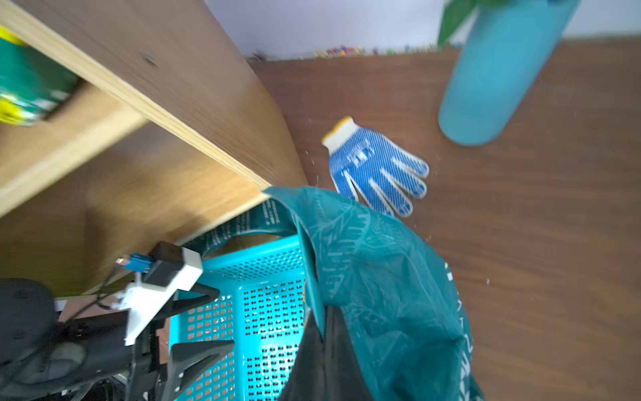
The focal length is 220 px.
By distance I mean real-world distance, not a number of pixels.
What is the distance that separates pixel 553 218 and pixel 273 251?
394mm

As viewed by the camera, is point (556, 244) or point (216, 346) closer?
point (216, 346)

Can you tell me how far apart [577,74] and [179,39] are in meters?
0.555

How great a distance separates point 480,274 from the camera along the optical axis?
31.9cm

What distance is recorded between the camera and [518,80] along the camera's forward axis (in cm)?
25.6

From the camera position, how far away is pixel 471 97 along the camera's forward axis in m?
0.295

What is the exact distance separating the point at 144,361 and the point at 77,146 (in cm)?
20.4

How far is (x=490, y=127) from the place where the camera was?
13.02 inches

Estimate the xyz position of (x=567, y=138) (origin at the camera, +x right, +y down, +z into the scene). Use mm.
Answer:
(368, -81, 334)

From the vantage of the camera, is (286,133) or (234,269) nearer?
(234,269)

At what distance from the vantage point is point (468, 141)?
0.363m

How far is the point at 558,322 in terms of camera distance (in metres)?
0.282

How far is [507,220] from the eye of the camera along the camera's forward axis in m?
0.328

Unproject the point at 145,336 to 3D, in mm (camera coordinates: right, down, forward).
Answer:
(-184, 137, 235)

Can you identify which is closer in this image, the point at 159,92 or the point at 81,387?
the point at 159,92

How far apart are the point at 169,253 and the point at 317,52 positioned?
1.718ft

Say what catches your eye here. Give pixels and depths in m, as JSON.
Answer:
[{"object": "teal vase", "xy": [492, 80], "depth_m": 0.261}, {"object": "blue dotted glove", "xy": [376, 170], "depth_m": 0.405}]

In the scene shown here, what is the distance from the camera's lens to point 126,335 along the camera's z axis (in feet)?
0.745
